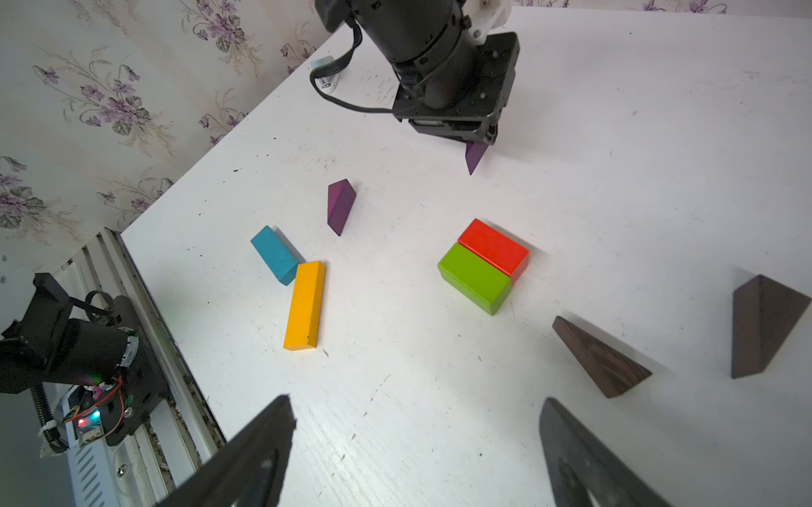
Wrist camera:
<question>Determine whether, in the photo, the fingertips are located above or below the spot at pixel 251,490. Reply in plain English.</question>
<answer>In the photo, the fingertips are above the spot at pixel 251,490.</answer>
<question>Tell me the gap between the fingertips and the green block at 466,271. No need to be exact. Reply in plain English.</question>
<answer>The green block at 466,271 is 17 centimetres away.</answer>
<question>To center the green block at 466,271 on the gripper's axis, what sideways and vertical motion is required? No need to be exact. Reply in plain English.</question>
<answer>Shift 5 centimetres right and 4 centimetres down.</answer>
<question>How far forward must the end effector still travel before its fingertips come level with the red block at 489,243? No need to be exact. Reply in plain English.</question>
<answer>About 18 centimetres, forward only.</answer>
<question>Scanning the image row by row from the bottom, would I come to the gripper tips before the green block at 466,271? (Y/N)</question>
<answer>Y.</answer>
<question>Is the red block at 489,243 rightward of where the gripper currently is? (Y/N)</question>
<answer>Y.</answer>
